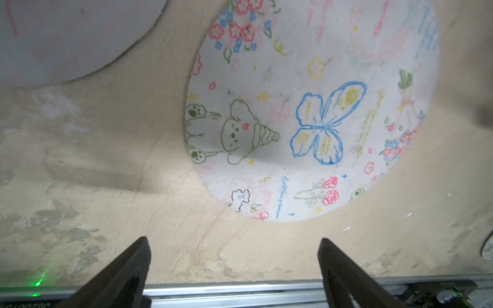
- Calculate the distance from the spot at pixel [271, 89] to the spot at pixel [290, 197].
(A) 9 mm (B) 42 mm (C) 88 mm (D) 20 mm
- C
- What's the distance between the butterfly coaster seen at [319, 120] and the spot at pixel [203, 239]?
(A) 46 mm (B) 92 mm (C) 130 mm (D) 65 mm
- C
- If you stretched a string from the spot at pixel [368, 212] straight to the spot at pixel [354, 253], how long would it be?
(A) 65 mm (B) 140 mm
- A
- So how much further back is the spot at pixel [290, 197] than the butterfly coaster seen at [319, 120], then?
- 26 mm
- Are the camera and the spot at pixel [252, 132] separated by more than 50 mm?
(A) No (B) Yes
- B
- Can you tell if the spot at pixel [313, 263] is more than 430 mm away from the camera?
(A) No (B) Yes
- A
